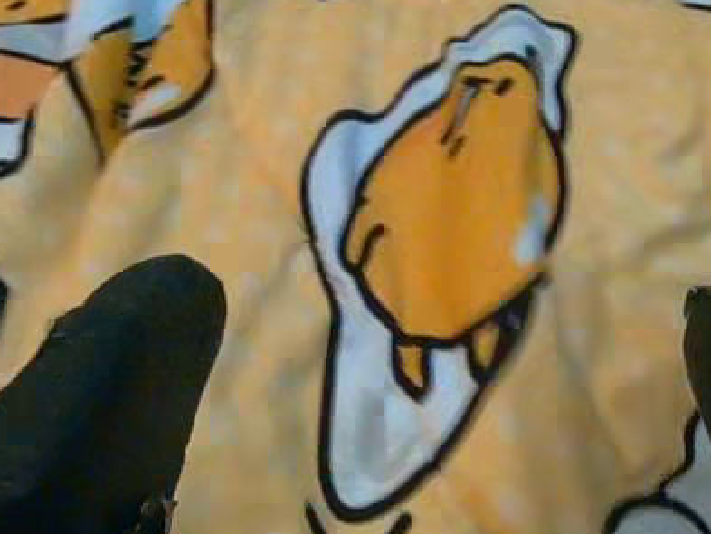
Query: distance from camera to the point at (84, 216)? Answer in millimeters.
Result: Roughly 325 mm.
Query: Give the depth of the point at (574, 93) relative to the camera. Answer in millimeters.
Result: Somewhere near 364 mm.
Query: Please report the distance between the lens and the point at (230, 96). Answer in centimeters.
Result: Looks like 38.7 cm.
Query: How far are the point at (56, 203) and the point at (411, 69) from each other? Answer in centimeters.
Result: Around 18.5 cm.
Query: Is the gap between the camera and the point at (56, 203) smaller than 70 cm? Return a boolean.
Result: True
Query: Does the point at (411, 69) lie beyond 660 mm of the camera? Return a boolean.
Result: False
